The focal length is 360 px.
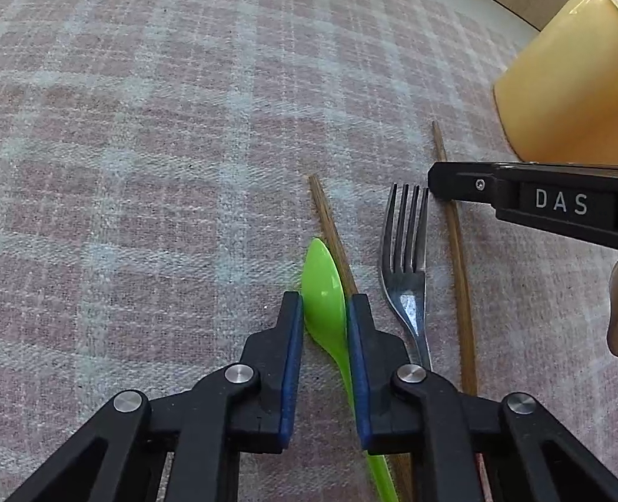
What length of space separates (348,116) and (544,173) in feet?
0.357

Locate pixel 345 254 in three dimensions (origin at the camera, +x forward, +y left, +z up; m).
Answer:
(0.149, -0.015, -0.001)

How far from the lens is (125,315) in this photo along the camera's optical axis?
111 millimetres

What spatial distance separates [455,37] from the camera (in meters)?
0.259

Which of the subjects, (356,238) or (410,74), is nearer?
(356,238)

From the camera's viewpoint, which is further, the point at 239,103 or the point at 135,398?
the point at 239,103

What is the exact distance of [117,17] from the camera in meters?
0.143

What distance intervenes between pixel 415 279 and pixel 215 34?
0.522ft

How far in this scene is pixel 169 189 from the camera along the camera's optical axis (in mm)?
130

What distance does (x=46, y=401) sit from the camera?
9.0 centimetres

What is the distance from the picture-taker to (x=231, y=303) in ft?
0.413

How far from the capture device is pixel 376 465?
0.389 ft

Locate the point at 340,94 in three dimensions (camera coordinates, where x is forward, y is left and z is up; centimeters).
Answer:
(17.8, -1.6, 8.2)

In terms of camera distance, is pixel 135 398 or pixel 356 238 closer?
pixel 135 398

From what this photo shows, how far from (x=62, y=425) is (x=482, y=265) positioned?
0.201 meters

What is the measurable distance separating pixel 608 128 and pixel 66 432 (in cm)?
31.6

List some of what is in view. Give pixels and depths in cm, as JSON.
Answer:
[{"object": "green plastic spoon", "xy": [324, 297], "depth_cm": 12.1}, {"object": "checked cloth", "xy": [115, 123], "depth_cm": 12.8}]

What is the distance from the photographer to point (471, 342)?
0.155 meters
